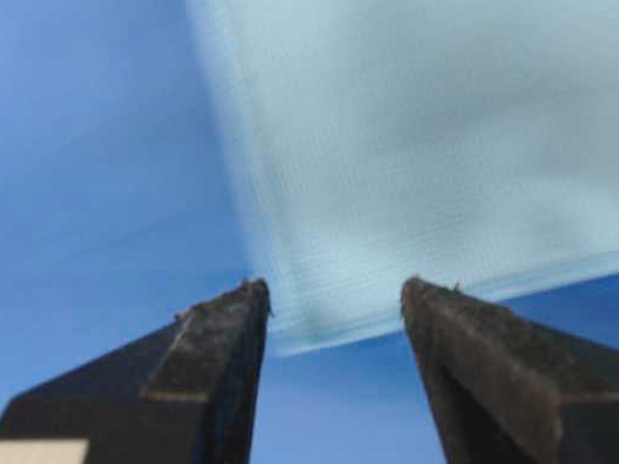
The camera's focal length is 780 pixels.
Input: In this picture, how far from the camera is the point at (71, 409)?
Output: 83 mm
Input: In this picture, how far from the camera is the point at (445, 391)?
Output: 140 mm
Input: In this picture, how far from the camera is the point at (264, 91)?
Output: 210 mm
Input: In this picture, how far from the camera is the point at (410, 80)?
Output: 200 mm
